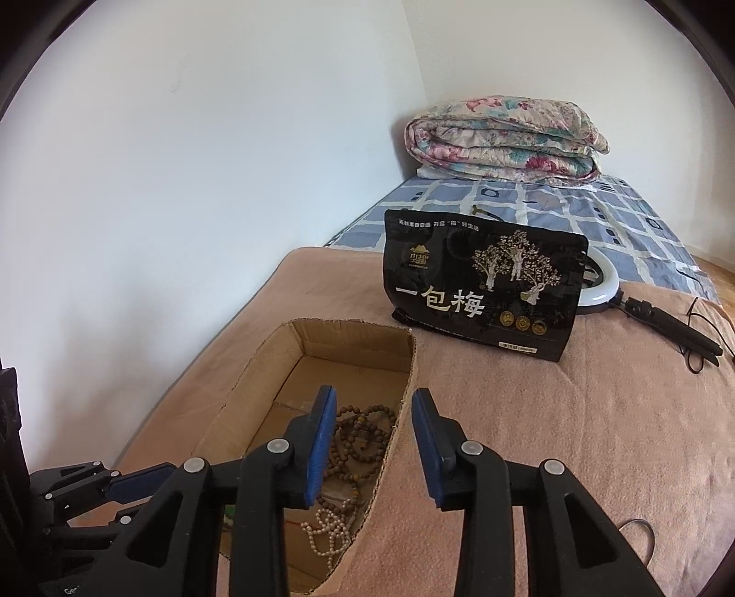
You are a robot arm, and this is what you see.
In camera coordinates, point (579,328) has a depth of 0.305 m.
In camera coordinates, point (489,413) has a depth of 0.258 m.
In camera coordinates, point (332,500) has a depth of 0.218 m.
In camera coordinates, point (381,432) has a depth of 0.261 m.
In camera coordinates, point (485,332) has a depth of 0.310 m.
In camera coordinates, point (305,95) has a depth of 0.498 m.
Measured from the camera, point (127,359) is 0.313 m away.
